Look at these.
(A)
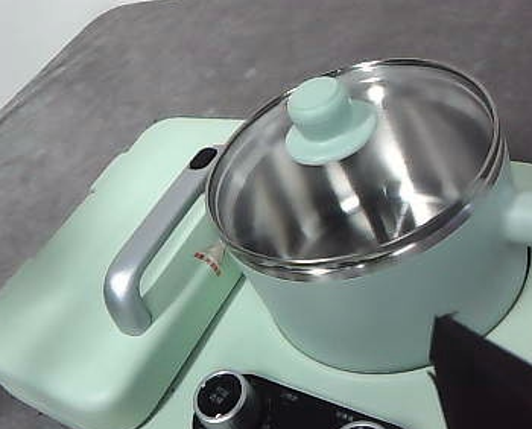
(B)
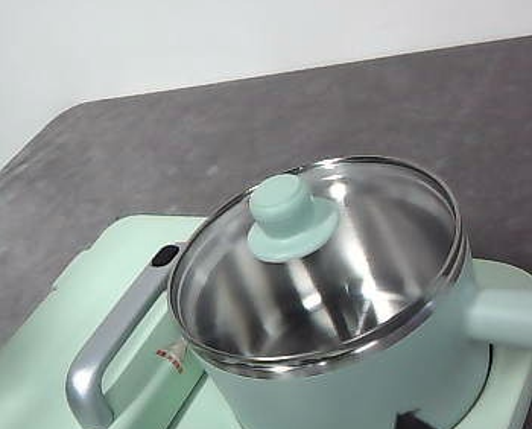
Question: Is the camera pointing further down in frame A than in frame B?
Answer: yes

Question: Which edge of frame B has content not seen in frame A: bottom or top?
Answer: top

